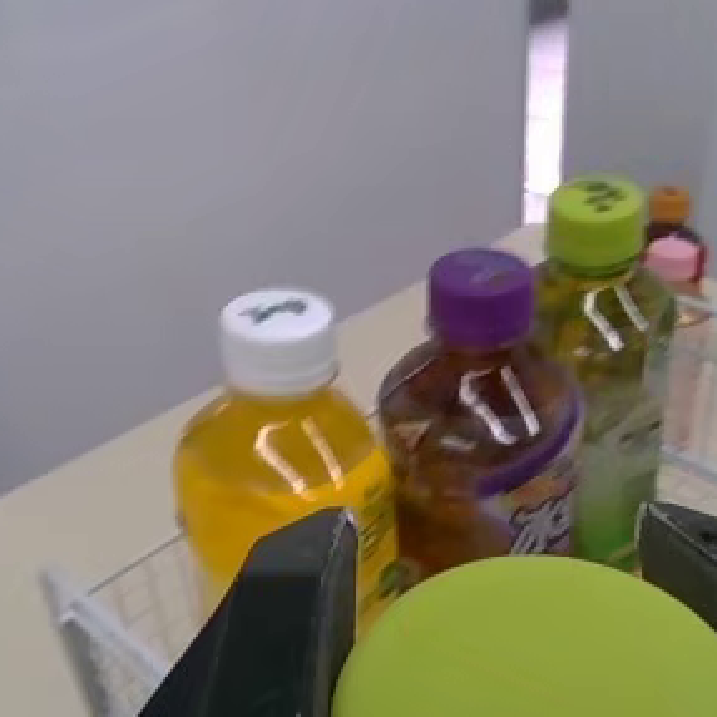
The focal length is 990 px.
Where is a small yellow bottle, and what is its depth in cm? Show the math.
Position in the image: (277, 450)
Opposite edges: (173, 473), (383, 453)
Size in pixels = √((383 - 173)² + (473 - 453)²) = 211 px
Actual size ≈ 5.7 cm
Distance = focal length × actual size / size in pixels = 990 × 5.7 / 211 = 26.7 cm
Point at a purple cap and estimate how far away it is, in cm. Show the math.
Position in the image: (485, 292)
Opposite edges: (429, 298), (532, 298)
Size in pixels = 532 - 429 = 103 px
Actual size ≈ 2.8 cm
Distance = focal length × actual size / size in pixels = 990 × 2.8 / 103 = 26.9 cm
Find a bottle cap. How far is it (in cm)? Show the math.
Position in the image: (277, 334)
Opposite edges: (221, 342), (334, 342)
Size in pixels = 334 - 221 = 113 px
Actual size ≈ 2.8 cm
Distance = focal length × actual size / size in pixels = 990 × 2.8 / 113 = 24.5 cm
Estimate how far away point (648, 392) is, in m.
0.343
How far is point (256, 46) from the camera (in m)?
0.853
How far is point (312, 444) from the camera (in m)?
0.258
